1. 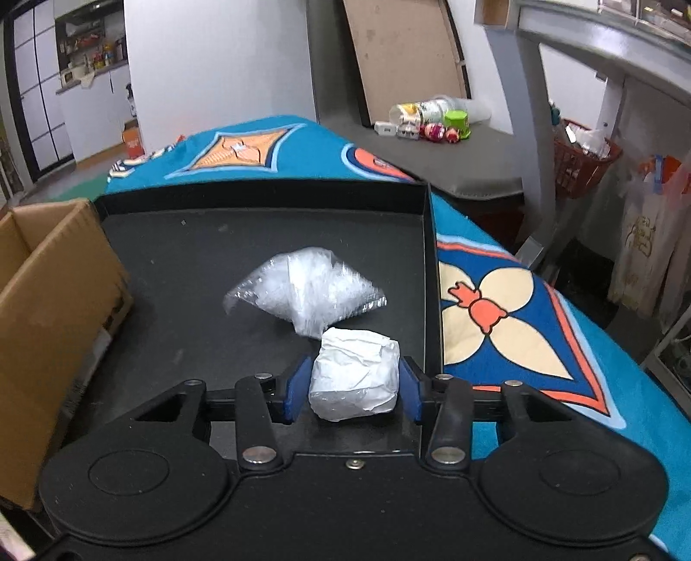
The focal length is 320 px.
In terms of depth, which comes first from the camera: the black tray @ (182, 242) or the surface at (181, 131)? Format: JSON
{"value": "black tray @ (182, 242)"}
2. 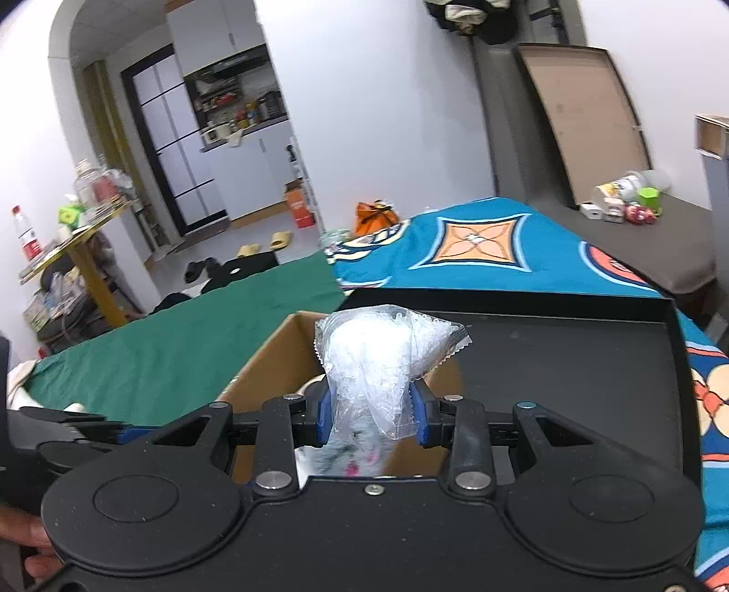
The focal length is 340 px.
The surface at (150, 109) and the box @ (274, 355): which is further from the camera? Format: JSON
{"value": "surface at (150, 109)"}
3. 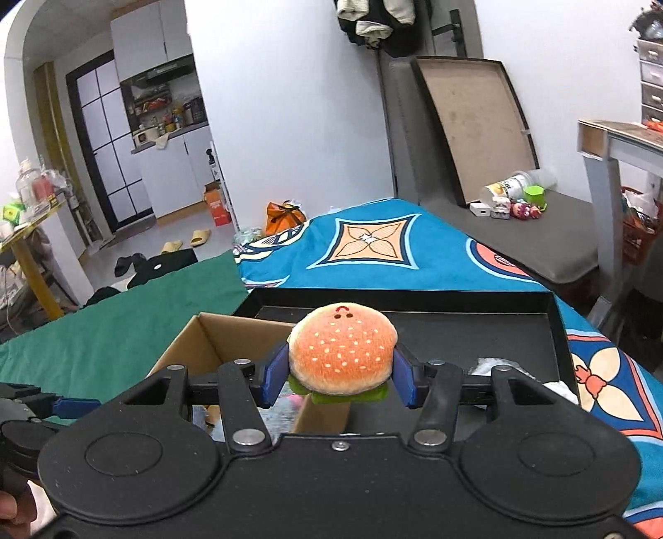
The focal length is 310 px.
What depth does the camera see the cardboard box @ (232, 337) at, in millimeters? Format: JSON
{"value_mm": 290}
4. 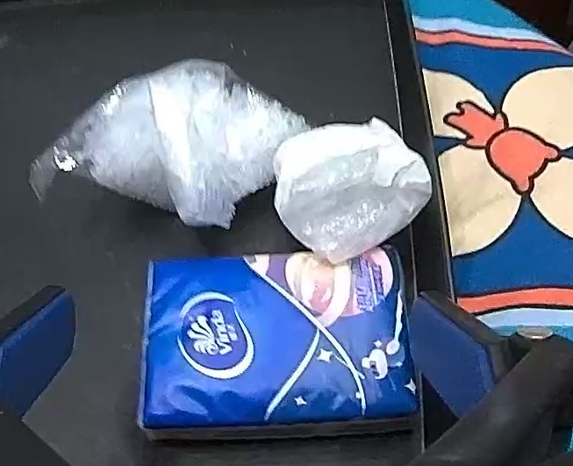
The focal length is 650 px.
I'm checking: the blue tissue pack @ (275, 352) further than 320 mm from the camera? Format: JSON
{"value": false}
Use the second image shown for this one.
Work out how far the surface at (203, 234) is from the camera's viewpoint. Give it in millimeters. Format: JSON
{"value_mm": 2880}
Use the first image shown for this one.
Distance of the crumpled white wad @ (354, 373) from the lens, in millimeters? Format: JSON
{"value_mm": 124}
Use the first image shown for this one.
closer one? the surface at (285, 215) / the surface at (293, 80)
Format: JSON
{"value": "surface at (285, 215)"}
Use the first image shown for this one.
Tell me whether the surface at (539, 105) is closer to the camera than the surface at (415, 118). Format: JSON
{"value": true}
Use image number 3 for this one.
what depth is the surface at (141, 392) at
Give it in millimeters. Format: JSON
{"value_mm": 70}
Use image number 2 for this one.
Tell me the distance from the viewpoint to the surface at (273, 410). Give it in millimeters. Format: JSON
{"value_mm": 88}
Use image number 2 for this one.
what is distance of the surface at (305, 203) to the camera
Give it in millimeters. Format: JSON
{"value_mm": 2104}
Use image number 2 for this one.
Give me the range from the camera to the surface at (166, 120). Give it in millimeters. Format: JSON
{"value_mm": 2439}
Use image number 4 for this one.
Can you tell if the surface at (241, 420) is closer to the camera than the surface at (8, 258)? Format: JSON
{"value": true}
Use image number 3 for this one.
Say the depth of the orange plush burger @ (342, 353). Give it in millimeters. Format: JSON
{"value_mm": 118}
